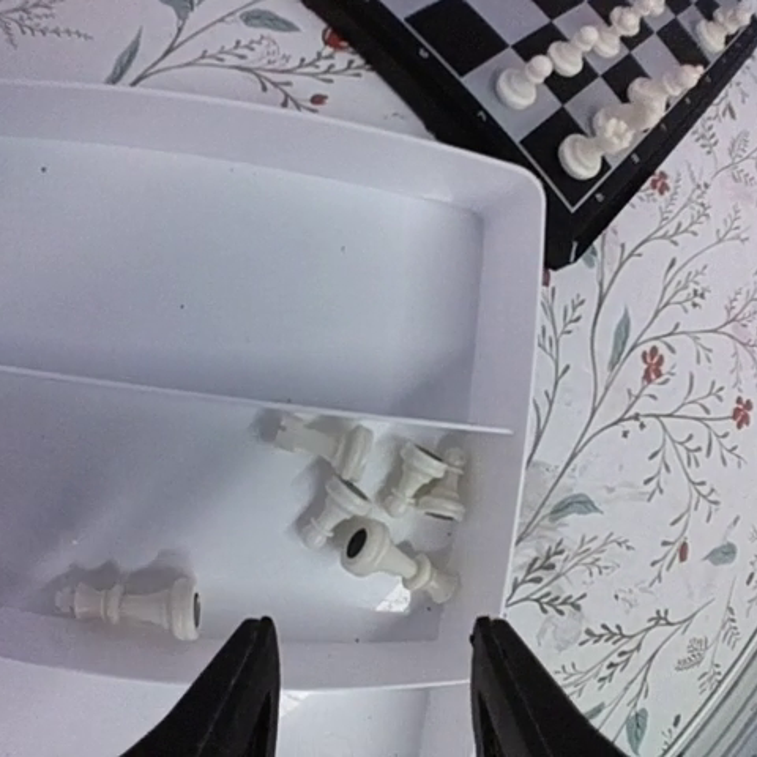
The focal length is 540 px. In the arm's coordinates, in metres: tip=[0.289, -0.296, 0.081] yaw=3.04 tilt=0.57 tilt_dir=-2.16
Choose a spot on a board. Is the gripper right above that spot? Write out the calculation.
Board: at (443, 51)
Going straight down, the gripper lands at: (311, 547)
Error right in the picture ≈ 0.045 m
Error up in the picture ≈ 0.172 m
Picture right, in the arm's axes = (cos(yaw), sin(yaw)) = (cos(3.04), sin(3.04)) = (-0.995, 0.101)
Picture up, in the arm's axes = (-sin(yaw), cos(yaw)) = (-0.101, -0.995)
Move = error right · picture right + error up · picture up = 0.045 · (-0.995, 0.101) + 0.172 · (-0.101, -0.995) = (-0.062, -0.167) m
New position = tip + move = (0.289, -0.296) + (-0.062, -0.167) = (0.227, -0.463) m
Length of the move = √((-0.062)² + (-0.167)²) = 0.178 m
Lined up (within 0.02 m)? 0.178 ≥ 0.02, so no
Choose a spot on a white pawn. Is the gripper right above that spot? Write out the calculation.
White pawn: at (369, 552)
Going straight down, the gripper lands at: (311, 547)
Error right in the picture ≈ 0.016 m
Error up in the picture ≈ 0.000 m
Picture right, in the arm's axes = (cos(yaw), sin(yaw)) = (cos(3.04), sin(3.04)) = (-0.995, 0.101)
Picture up, in the arm's axes = (-sin(yaw), cos(yaw)) = (-0.101, -0.995)
Move = error right · picture right + error up · picture up = 0.016 · (-0.995, 0.101) + 0.000 · (-0.101, -0.995) = (-0.016, 0.002) m
New position = tip + move = (0.289, -0.296) + (-0.016, 0.002) = (0.273, -0.294) m
Length of the move = √((-0.016)² + 0.002²) = 0.016 m
Lined up (within 0.02 m)? 0.016 < 0.02, so yes
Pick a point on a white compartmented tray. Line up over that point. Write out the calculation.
White compartmented tray: at (120, 272)
Going straight down, the gripper lands at: (311, 547)
Error right in the picture ≈ -0.060 m
Error up in the picture ≈ 0.085 m
Picture right, in the arm's axes = (cos(yaw), sin(yaw)) = (cos(3.04), sin(3.04)) = (-0.995, 0.101)
Picture up, in the arm's axes = (-sin(yaw), cos(yaw)) = (-0.101, -0.995)
Move = error right · picture right + error up · picture up = -0.060 · (-0.995, 0.101) + 0.085 · (-0.101, -0.995) = (0.051, -0.091) m
New position = tip + move = (0.289, -0.296) + (0.051, -0.091) = (0.340, -0.387) m
Length of the move = √(0.051² + (-0.091)²) = 0.104 m
Lined up before moving (within 0.02 m)? 0.104 ≥ 0.02, so no
